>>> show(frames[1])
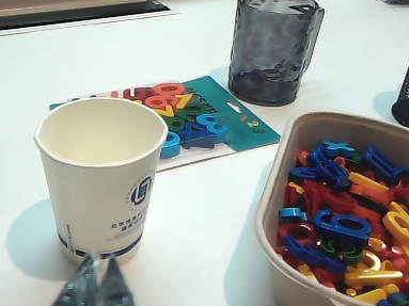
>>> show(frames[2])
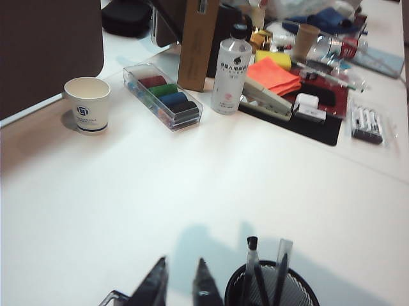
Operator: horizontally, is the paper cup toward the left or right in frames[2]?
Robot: left
